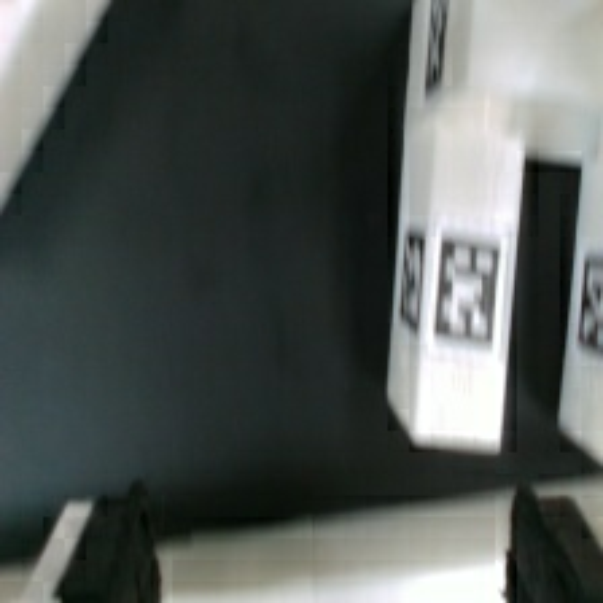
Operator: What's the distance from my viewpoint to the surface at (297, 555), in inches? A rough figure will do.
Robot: Around 7 in
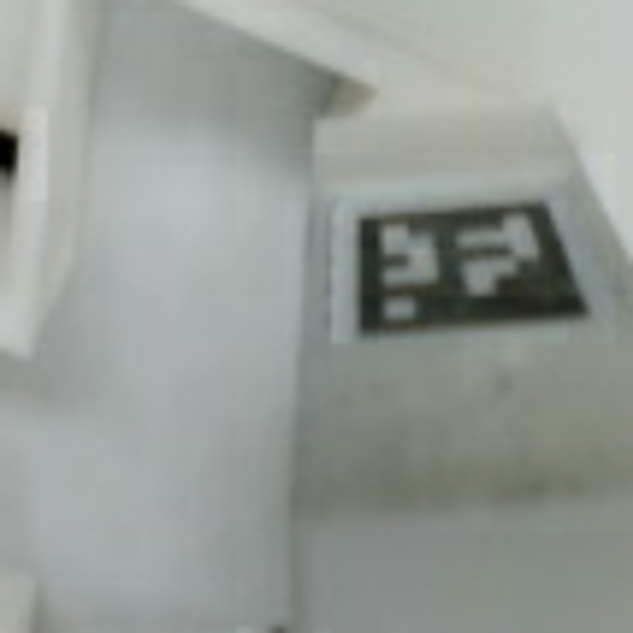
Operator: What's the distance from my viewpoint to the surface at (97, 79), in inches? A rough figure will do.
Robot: Around 6 in
